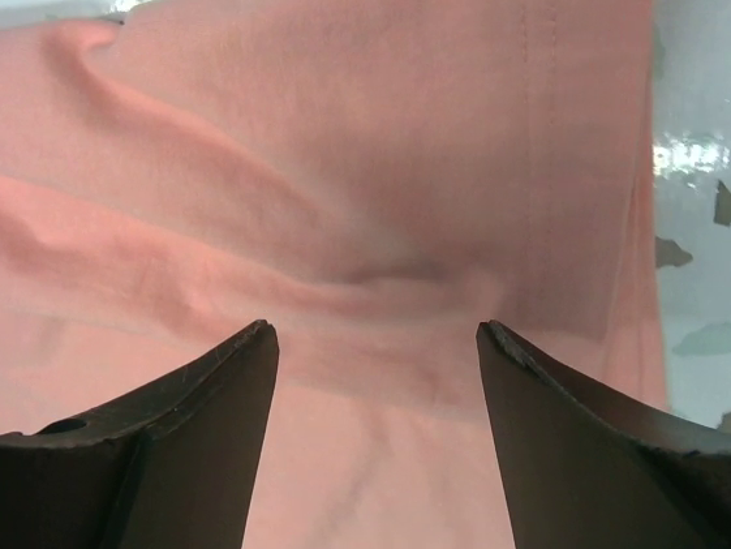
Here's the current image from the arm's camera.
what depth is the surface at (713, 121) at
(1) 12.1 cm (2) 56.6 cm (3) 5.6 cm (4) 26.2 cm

1

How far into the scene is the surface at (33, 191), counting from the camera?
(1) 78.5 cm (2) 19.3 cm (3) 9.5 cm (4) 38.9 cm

2

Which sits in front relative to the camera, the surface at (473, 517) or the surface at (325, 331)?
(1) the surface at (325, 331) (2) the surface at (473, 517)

1

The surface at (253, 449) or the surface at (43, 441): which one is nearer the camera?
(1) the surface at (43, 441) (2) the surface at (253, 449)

1

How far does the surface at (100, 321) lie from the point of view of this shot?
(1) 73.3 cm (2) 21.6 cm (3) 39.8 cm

2

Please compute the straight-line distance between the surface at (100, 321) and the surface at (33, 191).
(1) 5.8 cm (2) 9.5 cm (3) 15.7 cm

1

